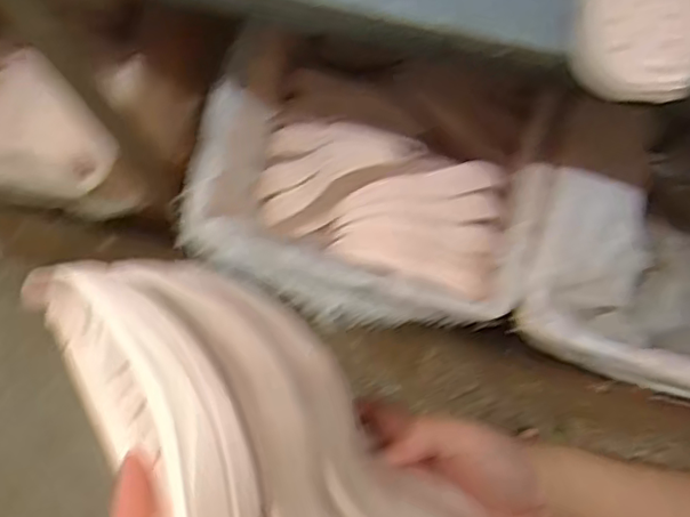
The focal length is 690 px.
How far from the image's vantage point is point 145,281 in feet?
1.014

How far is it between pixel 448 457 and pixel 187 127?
2.879ft

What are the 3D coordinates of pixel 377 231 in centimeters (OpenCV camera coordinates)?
(5.0, -4.2, 105.3)

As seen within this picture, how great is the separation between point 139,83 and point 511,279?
24.88 inches

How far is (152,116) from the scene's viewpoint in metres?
1.102

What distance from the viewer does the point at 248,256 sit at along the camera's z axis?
3.111 feet

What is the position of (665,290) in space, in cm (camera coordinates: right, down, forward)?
(55.1, 5.5, 115.2)

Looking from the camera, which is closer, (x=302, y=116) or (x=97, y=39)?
(x=97, y=39)

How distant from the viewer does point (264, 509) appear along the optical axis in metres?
0.287

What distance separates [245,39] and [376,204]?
313 mm

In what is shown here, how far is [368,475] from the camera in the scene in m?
0.345

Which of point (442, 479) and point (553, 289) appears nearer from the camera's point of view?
point (442, 479)

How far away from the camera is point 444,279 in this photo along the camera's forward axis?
1.015 m

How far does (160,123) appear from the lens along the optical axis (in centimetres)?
111.0

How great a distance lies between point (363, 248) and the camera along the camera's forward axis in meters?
1.063

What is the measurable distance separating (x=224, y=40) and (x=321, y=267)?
408 millimetres

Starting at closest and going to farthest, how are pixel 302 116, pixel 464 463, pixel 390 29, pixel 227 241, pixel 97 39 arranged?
pixel 464 463
pixel 390 29
pixel 227 241
pixel 97 39
pixel 302 116

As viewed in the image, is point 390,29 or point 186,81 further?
point 186,81

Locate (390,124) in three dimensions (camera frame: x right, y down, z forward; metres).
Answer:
(0.073, -0.213, 1.102)

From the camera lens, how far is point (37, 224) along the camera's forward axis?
1.443 meters

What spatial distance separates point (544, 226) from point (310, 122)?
1.421 feet

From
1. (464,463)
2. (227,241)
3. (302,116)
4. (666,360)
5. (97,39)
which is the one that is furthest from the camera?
(302,116)

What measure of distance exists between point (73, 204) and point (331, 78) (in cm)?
44.2
